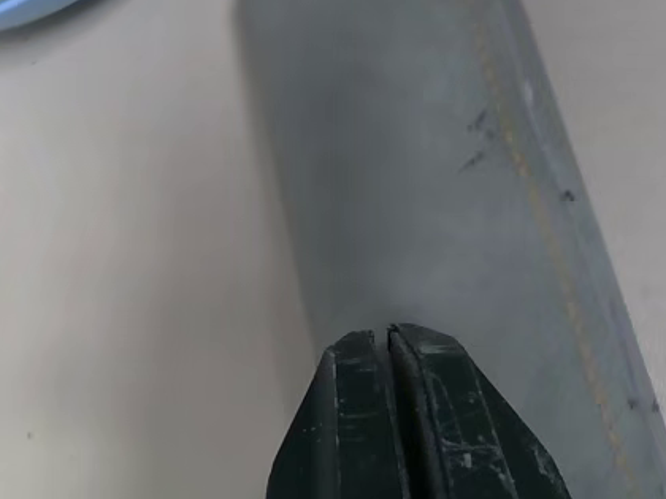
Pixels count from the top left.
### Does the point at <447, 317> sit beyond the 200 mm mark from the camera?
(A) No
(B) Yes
(A) No

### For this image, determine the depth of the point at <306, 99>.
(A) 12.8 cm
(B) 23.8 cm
(A) 12.8 cm

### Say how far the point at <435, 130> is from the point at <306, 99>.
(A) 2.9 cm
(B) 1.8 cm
(A) 2.9 cm

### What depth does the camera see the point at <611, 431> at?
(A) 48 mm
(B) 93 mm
(B) 93 mm

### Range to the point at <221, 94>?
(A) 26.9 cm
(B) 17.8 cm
(B) 17.8 cm

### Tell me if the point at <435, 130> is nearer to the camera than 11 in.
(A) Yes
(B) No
(A) Yes

